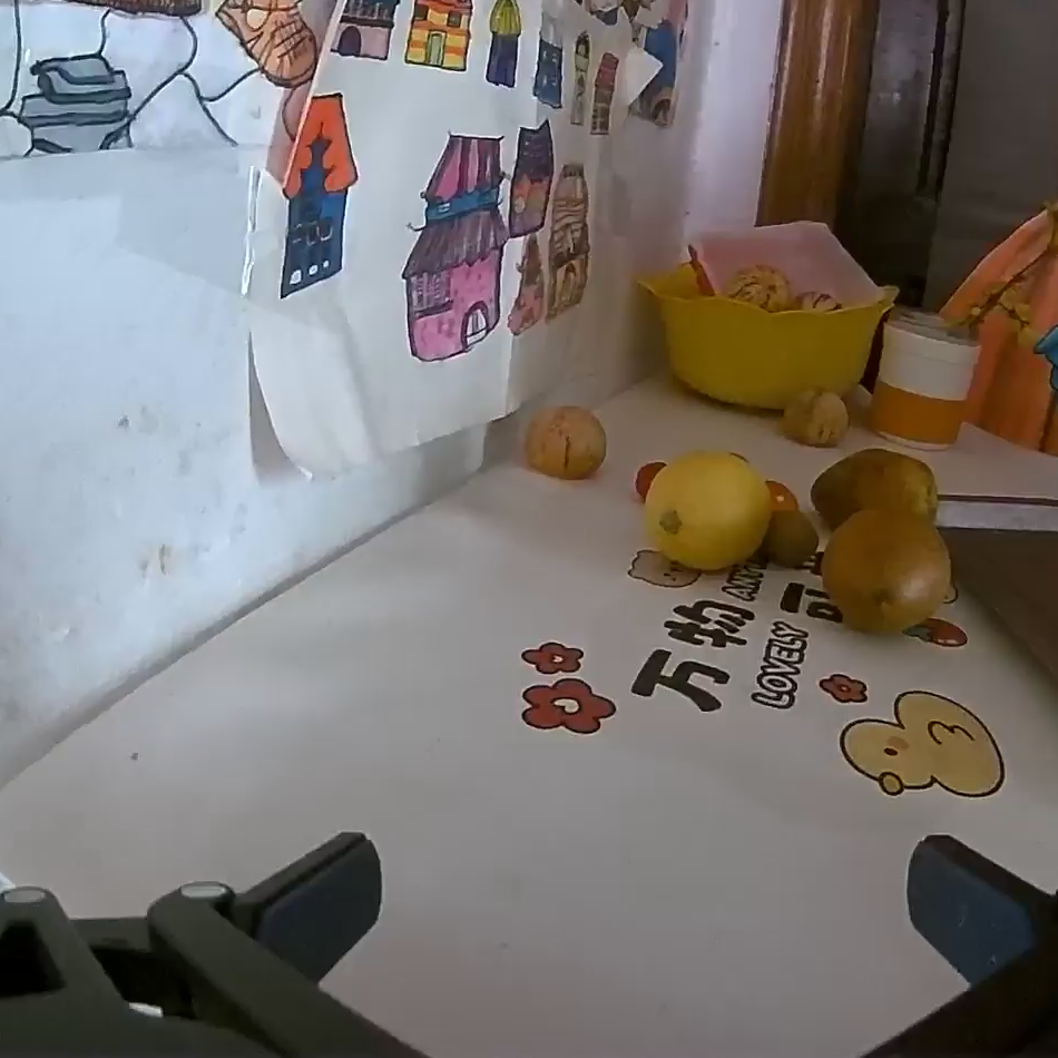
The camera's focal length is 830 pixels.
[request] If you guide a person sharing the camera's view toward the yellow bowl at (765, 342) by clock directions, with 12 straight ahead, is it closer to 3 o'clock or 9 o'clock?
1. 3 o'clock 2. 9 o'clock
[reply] 1
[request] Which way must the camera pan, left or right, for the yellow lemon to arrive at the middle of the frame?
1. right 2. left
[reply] 1
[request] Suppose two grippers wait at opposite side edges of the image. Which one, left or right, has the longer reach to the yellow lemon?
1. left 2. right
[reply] 1
